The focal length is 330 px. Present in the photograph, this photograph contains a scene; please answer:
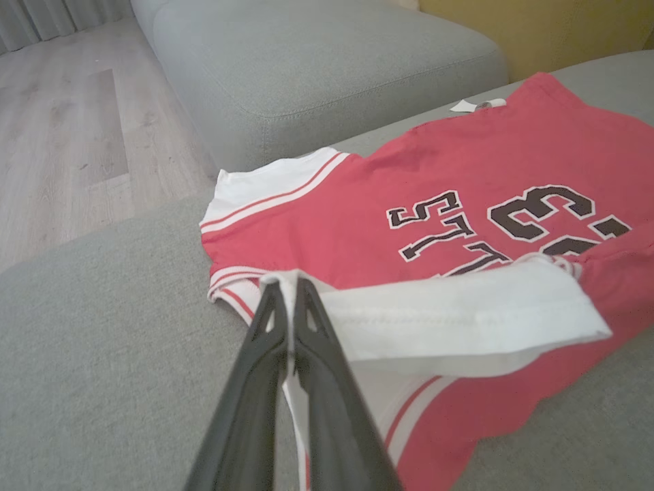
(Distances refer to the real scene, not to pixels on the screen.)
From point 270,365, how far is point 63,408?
0.207 metres

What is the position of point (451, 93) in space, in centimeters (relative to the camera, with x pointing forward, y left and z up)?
(64.4, -22.5, 27.7)

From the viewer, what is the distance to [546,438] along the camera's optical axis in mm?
171

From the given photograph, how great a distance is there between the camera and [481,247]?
0.245 metres

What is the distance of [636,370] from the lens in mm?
192

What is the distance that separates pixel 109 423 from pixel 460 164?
1.119ft

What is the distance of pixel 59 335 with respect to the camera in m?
0.224

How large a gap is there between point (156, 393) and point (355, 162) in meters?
0.248

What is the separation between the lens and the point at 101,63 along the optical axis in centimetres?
189.5

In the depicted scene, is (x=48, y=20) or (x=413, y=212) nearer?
(x=413, y=212)

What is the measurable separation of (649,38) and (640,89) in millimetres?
527

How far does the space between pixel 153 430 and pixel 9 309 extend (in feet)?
0.641

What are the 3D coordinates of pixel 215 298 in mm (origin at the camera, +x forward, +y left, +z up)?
(230, 80, -38)

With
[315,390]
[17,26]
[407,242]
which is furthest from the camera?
[17,26]

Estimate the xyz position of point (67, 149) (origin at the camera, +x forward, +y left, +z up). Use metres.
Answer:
(1.187, 1.005, 0.380)

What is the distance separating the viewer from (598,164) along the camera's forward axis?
0.308 m

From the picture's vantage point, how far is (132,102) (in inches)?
56.53

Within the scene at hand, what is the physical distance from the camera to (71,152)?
116.3 centimetres

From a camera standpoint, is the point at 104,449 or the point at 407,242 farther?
the point at 407,242

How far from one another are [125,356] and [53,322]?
83 mm

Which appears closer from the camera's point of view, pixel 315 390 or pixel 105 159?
pixel 315 390

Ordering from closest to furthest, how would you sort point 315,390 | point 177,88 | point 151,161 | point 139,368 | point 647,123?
point 315,390, point 139,368, point 647,123, point 177,88, point 151,161

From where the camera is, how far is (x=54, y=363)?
8.16 inches
